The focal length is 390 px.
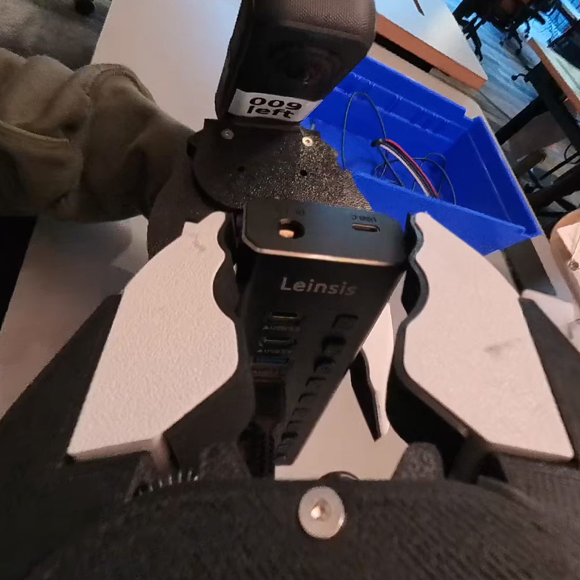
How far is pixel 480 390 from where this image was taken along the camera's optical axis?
0.070m

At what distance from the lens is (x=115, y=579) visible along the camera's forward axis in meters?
0.051

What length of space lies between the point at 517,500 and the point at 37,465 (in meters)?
0.070

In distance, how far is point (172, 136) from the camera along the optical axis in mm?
221

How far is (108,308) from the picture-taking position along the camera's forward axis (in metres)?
0.092

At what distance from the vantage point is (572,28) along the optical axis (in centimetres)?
347.3

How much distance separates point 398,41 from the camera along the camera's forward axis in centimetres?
72.9

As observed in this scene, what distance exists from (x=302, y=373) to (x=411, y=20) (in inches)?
35.50

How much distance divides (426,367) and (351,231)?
0.172ft

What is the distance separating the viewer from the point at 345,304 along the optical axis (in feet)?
0.406

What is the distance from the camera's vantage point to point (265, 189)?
6.97 inches

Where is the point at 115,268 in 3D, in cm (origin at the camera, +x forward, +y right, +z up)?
(29.6, -12.4, 1.8)

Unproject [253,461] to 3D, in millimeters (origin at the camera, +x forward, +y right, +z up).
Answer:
(151, -12, -60)

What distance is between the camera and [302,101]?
0.166 m

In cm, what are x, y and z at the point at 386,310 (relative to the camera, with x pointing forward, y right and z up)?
(17.7, 4.5, -0.8)
